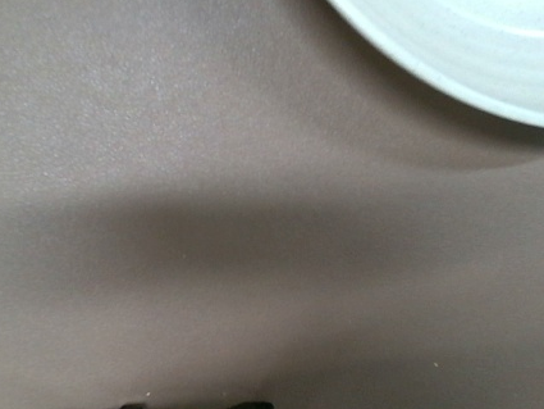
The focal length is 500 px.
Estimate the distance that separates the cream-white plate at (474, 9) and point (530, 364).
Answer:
111 mm.
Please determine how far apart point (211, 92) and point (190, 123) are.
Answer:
11 mm.
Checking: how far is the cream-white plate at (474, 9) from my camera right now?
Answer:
150 mm.
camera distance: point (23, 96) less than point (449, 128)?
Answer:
Yes.
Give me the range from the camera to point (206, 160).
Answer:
145 mm.
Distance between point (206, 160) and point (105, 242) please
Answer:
38 mm.
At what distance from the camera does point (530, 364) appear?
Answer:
165 mm.
